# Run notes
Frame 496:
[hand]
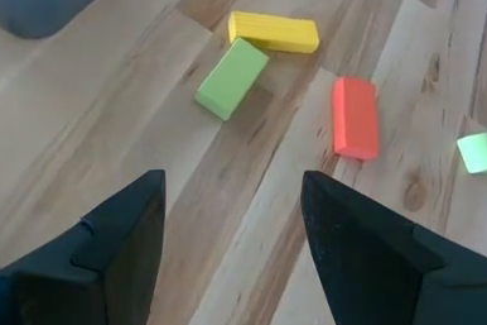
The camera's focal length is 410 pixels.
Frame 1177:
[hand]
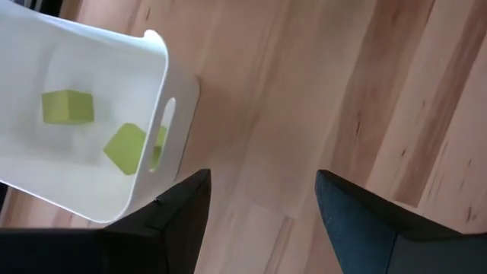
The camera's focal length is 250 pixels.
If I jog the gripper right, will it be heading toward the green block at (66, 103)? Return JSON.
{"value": false}
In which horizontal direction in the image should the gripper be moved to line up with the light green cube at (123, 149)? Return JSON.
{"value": "left"}
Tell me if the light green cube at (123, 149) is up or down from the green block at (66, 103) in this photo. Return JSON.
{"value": "down"}
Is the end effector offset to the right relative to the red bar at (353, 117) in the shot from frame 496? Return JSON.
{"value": false}
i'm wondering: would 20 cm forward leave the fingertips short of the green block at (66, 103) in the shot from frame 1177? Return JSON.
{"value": false}
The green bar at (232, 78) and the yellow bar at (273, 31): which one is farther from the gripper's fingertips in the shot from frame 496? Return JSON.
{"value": "yellow bar"}
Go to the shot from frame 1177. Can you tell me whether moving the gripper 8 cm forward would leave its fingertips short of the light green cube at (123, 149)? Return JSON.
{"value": true}
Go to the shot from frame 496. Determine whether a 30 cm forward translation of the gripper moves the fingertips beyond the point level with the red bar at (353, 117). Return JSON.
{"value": true}
